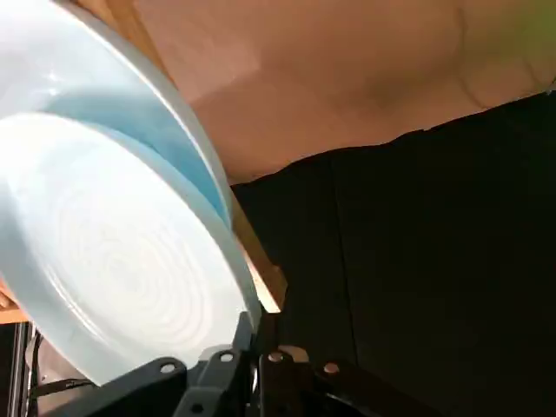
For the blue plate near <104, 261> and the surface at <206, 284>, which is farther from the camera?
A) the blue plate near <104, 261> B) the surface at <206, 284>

A

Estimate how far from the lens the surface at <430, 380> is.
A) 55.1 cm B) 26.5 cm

A

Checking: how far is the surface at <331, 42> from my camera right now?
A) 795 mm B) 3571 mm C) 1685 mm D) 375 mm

D

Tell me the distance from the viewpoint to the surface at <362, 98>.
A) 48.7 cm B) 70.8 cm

A

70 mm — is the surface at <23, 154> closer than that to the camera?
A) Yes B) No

B

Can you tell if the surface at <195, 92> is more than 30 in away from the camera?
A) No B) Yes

A

